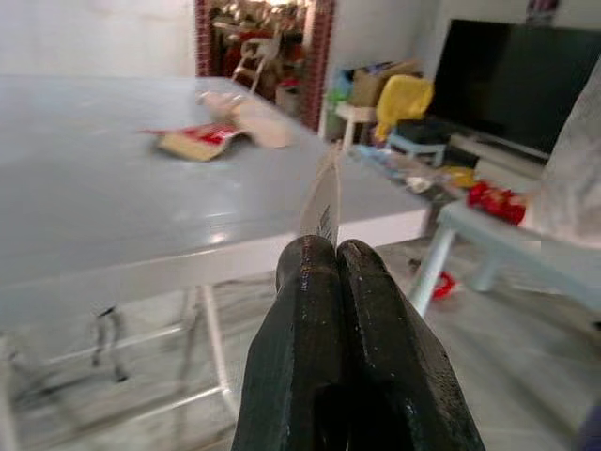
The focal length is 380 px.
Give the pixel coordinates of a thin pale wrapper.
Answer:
(321, 202)

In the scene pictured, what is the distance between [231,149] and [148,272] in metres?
0.31

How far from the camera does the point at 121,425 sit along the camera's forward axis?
0.92m

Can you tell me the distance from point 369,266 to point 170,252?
32.3 centimetres

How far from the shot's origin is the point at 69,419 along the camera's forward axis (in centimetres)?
91.9

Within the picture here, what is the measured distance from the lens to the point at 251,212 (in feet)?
1.47

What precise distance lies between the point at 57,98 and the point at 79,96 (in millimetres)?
42

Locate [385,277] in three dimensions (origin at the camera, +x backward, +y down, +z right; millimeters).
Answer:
(-76, 10, 16)

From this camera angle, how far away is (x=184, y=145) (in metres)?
0.55

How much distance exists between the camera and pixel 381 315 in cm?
6.5

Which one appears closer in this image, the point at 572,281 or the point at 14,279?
the point at 14,279

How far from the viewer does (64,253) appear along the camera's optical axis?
344 millimetres

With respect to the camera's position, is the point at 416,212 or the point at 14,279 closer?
the point at 14,279

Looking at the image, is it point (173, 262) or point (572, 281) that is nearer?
point (173, 262)

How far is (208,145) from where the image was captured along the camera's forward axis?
1.818ft

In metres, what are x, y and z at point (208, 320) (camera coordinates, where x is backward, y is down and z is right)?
(-0.856, 0.215, -0.213)

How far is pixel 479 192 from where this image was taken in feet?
3.65

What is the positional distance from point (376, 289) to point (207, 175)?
469mm
